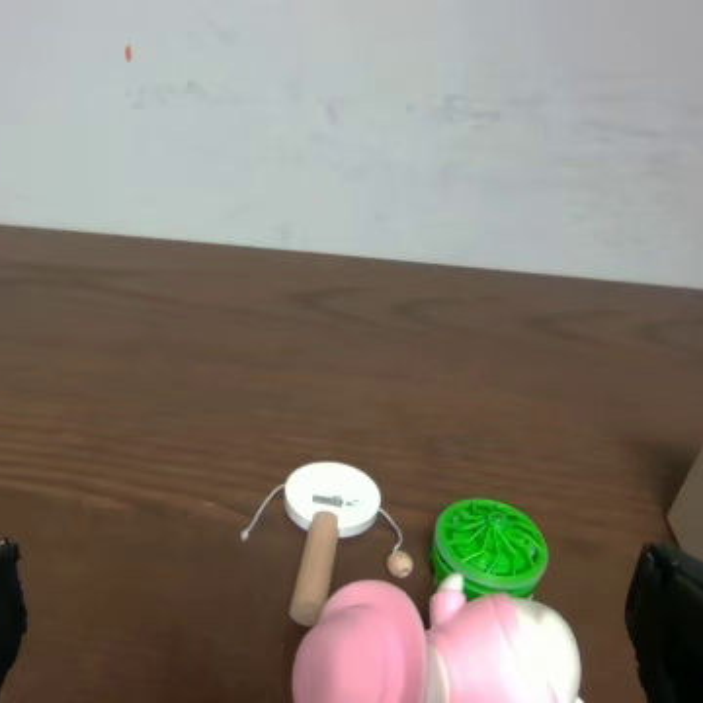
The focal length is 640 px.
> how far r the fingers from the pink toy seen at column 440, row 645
about 16.1 centimeters
